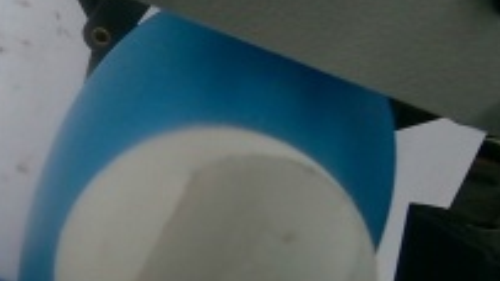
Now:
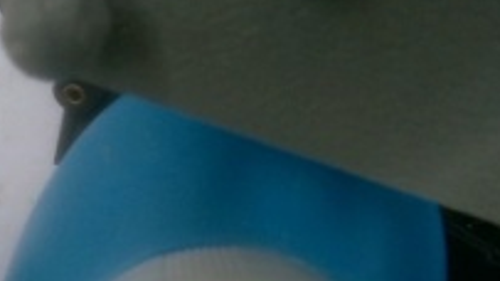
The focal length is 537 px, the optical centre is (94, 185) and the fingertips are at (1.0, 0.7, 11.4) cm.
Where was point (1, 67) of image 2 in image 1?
[34, 39]
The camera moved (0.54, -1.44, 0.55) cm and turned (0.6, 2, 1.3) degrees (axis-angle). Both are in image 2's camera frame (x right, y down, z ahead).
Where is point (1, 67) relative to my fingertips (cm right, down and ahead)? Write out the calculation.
Match in image 1: (34, 39)
Lens distortion: small
With the camera's turn undone = (34, 39) rotated by (-0.6, -2, -1.3) degrees = (12, 46)
Shift in y = 46 − 67 = -21 px
Pixels from centre = 46 − 185 = -139 px
Depth = (focal length × move down − pixels from centre × move ahead) / shift = (537 × (-1.44) − (-139) × 0.55) / (-21) = (-773.28 − (-76.45)) / (-21) = -696.83 / (-21) = 33.2 cm
Right of the camera = (x − centre x) × depth / focal length = (1 − 94) × 33.2 / 537 = -5.7 cm
Down from the camera = (y − centre y) × depth / focal length = (67 − 185) × 33.2 / 537 = -7.3 cm
From the fingertips = (right, down, depth) − fingertips = (-5.7, -7.3, 33.2) − (1.0, 0.7, 11.4) = (-6.7, -8.0, 21.8) cm
Between the fingers? no
